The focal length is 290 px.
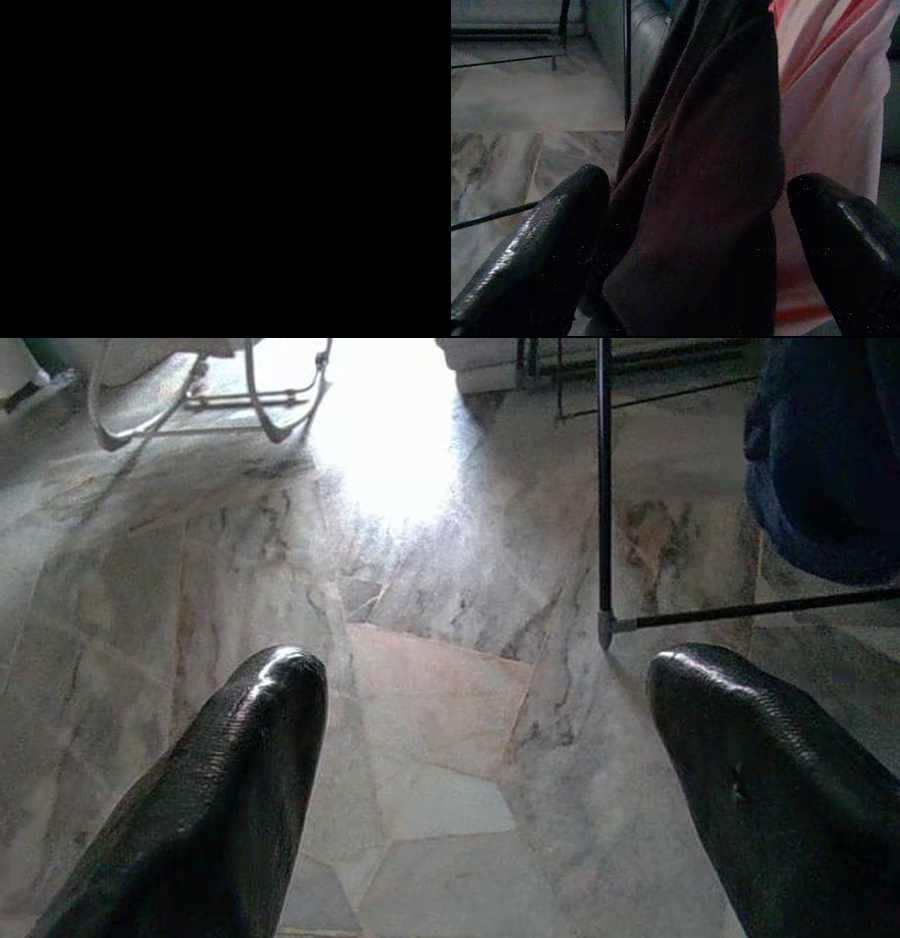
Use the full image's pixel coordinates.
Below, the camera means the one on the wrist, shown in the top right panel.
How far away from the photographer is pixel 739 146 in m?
0.087

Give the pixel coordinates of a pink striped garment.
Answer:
[831, 125]

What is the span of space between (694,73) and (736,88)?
17 mm

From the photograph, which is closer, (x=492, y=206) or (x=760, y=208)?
(x=760, y=208)

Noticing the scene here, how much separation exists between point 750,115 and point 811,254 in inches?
1.78

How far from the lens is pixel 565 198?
73mm

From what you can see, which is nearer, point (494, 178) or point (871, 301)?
point (871, 301)

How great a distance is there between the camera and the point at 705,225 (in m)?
0.089

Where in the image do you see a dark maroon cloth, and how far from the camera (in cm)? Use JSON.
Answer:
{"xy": [696, 175], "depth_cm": 9.3}

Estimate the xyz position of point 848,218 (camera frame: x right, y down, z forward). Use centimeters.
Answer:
(4.3, 1.3, 7.1)

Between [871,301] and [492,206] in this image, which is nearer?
[871,301]

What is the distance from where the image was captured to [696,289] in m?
0.086

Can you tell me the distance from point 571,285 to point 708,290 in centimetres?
4.0

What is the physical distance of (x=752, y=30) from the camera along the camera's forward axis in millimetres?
85

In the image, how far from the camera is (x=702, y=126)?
0.093 m

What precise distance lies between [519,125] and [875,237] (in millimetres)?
1074

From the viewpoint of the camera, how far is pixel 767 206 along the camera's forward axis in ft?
0.285

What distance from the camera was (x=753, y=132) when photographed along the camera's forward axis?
0.086m

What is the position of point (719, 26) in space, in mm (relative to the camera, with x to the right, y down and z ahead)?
(14, -44, 89)
